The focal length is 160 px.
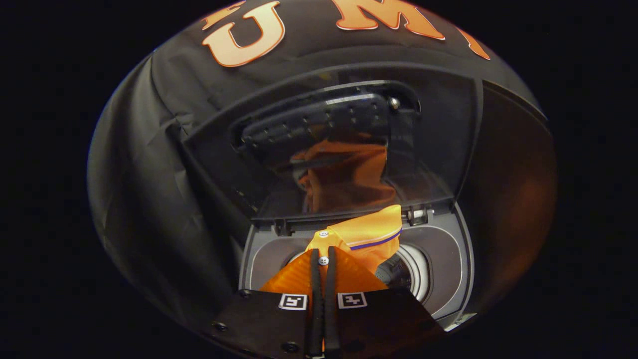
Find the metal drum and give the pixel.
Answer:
(398, 274)

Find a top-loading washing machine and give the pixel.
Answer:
(451, 279)

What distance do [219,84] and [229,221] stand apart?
2.246ft

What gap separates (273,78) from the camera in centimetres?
39.3

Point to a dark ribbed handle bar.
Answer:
[319, 122]

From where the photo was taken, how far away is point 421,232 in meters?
0.193

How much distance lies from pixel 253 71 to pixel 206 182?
0.524 m

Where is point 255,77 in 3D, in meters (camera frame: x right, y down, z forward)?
(-0.228, -0.400, 0.384)

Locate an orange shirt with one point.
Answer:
(366,239)

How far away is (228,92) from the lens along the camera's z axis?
0.422 meters

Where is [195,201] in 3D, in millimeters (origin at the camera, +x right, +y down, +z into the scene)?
(-499, 89, 466)

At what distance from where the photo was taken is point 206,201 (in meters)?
0.524

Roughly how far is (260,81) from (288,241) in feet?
1.781

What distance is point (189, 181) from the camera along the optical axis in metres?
0.452

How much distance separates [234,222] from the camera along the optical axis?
2.180 feet

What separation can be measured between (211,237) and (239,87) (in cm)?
67.1

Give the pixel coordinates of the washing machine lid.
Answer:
[349, 149]

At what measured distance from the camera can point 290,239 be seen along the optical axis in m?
0.241

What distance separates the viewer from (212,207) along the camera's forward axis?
1.818 ft
